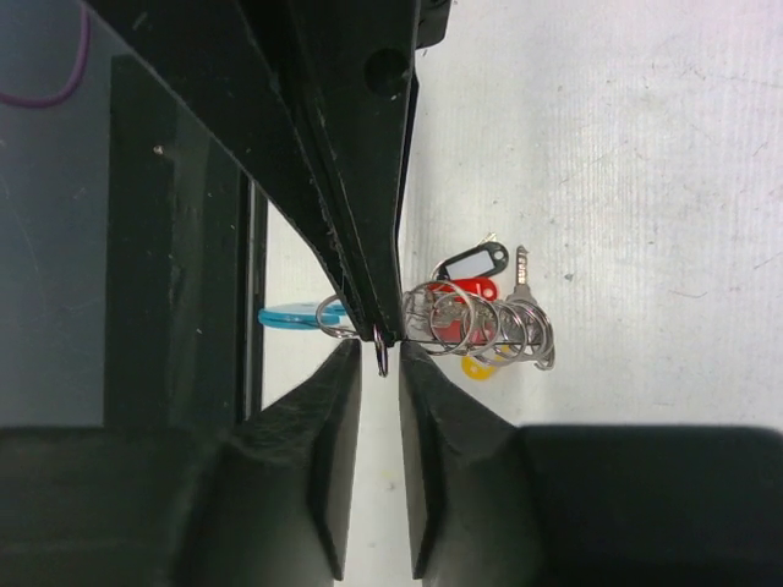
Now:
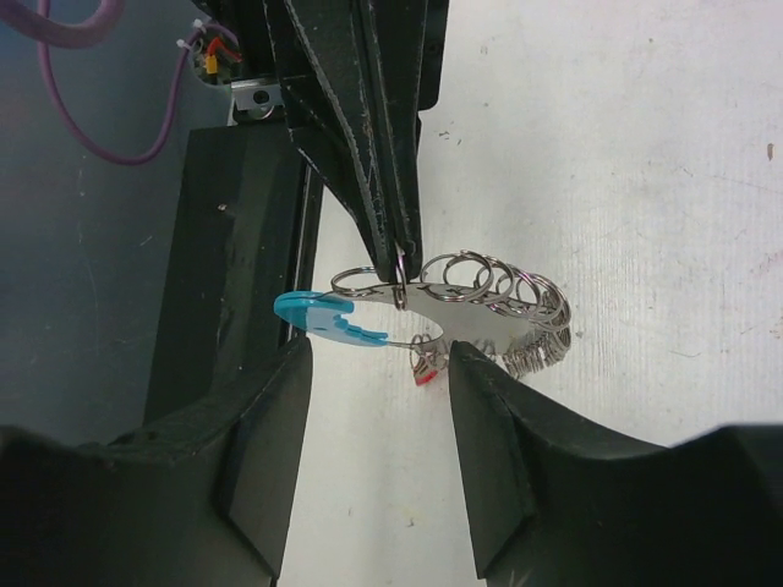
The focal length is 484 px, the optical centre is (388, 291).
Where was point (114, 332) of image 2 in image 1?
[60, 298]
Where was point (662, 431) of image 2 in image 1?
[662, 381]
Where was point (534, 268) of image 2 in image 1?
[516, 202]
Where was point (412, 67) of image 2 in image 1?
moved
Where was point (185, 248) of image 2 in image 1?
[123, 200]
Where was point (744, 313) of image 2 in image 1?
[759, 244]
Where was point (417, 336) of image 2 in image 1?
hidden
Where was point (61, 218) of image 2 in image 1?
out of view
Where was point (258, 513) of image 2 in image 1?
on the gripper
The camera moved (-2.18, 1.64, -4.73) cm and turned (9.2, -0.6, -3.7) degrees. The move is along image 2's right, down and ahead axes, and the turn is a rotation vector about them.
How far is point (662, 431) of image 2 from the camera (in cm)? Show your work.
In image 1: (662, 381)
Lens distortion: small
Corrected for the turn = (662, 381) rotated by (-9.2, 0.6, 3.7) degrees = (673, 484)
Shift in y = 484 - 431 = 53 px
Pixels from centre = 484 - 291 = 193 px
Depth = (focal length · move down - pixels from centre · move ahead) / shift = (484 · 1.64 - 193 · (-4.73)) / 53 = (793.76 - (-912.89)) / 53 = 1706.65 / 53 = 32.2 cm
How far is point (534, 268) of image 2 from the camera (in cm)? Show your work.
In image 1: (516, 202)
Lens distortion: small
Corrected for the turn = (516, 202) rotated by (-9.2, 0.6, 3.7) degrees = (522, 289)
Shift in y = 289 - 268 = 21 px
Pixels from centre = 289 - 291 = -2 px
Depth = (focal length · move down - pixels from centre · move ahead) / shift = (484 · 1.64 - (-2) · (-4.73)) / 21 = (793.76 - 9.46) / 21 = 784.3 / 21 = 37.3 cm
